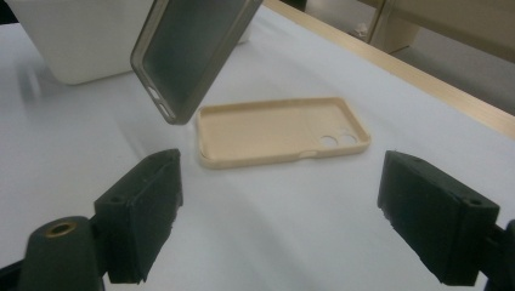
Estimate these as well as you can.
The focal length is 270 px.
Input: how long is the beige case actually, not in the image
Output: 16.9cm
